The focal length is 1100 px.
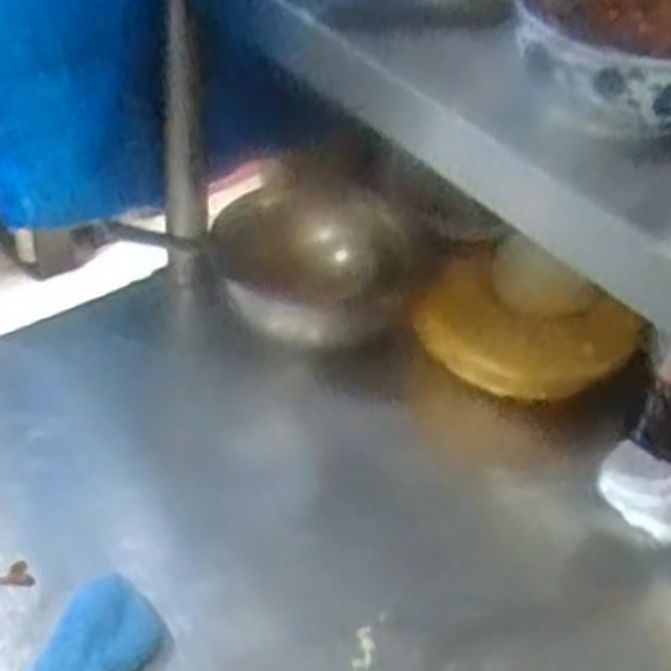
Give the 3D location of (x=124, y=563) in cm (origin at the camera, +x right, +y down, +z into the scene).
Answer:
(-14.6, 15.7, 74.1)

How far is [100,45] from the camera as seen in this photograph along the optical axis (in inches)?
32.86

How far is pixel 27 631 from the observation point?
700mm

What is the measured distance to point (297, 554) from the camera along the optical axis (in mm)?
763

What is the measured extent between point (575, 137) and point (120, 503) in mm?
402

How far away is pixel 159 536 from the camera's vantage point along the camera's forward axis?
0.763 m

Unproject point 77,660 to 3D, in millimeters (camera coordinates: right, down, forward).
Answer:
(-167, 209, 682)

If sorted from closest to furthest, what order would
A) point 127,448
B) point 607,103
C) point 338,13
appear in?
point 607,103, point 338,13, point 127,448

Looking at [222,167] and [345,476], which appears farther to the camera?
[222,167]

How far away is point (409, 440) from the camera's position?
87.5cm

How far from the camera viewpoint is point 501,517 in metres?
0.852

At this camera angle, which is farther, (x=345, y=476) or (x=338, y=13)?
(x=345, y=476)

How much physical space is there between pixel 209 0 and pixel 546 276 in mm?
345

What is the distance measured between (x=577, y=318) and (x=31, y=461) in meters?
0.460

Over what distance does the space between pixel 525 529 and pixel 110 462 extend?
0.320m

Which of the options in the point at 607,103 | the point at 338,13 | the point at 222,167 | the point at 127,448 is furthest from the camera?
the point at 222,167

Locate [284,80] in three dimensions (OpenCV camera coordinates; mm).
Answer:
(-42, -198, 909)

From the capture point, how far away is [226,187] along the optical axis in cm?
96.6

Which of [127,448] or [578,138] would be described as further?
[127,448]

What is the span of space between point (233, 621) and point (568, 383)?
332 millimetres

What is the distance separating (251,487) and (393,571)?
12.0 centimetres

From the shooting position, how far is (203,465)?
0.816m

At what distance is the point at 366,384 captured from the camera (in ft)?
2.948
